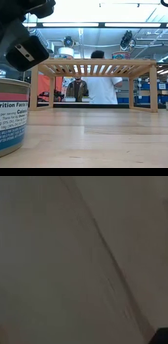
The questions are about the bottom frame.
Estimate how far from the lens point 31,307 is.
Roughly 17.7 cm from the viewpoint.

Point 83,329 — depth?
17.9 cm.

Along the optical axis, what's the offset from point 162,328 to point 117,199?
9.4 cm farther.

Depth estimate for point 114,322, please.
Its depth is about 18.3 cm.

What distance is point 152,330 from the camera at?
The camera is 18.6 cm from point 152,330.

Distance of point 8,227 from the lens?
About 18.2 cm from the camera.

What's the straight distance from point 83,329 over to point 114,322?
approx 1.9 cm

